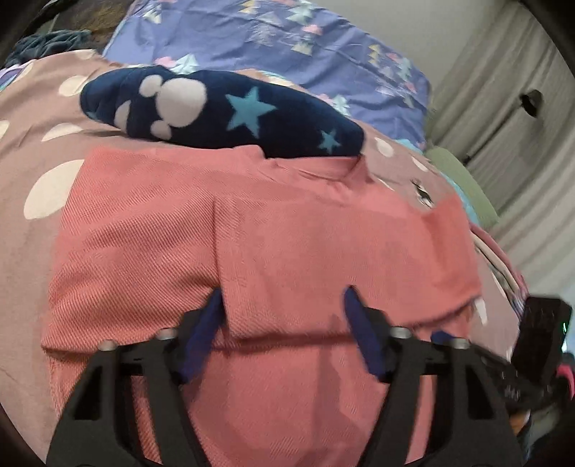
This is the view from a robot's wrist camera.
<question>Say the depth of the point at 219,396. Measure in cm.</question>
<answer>I'd say 8.2 cm.</answer>
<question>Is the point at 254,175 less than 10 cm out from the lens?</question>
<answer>no</answer>
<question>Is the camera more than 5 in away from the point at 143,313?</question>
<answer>no</answer>
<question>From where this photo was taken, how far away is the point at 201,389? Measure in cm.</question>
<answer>Looks like 8.1 cm.</answer>
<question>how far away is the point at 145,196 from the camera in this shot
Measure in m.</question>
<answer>Its depth is about 0.123 m.</answer>
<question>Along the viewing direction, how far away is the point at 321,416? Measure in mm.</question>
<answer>Maybe 91 mm.</answer>
